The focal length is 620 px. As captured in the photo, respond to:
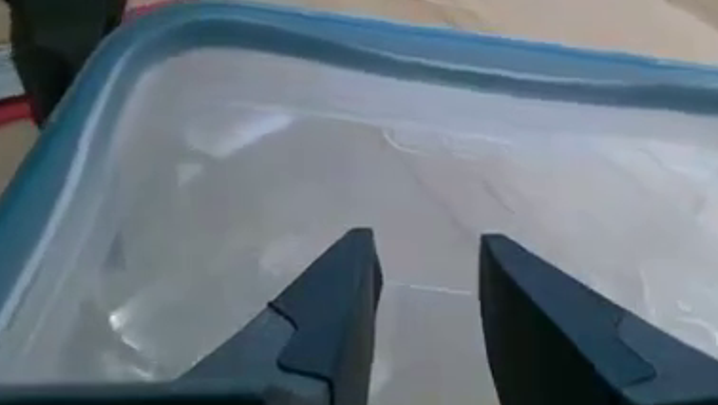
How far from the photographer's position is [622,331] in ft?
0.228

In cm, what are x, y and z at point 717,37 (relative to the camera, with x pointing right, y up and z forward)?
(14.2, 6.6, 23.4)

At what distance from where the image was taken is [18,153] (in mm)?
188

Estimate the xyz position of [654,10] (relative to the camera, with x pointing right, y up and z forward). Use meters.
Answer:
(0.120, 0.078, 0.241)

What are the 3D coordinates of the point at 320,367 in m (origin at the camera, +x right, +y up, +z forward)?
(-0.004, -0.017, 0.064)

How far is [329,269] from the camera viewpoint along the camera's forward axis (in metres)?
0.090

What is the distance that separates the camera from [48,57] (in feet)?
0.448

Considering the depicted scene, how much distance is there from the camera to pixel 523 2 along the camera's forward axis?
0.239m

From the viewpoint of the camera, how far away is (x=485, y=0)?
23.8 cm

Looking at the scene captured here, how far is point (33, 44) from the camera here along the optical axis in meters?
0.133

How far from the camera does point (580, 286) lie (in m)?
0.083

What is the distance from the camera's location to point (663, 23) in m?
0.237
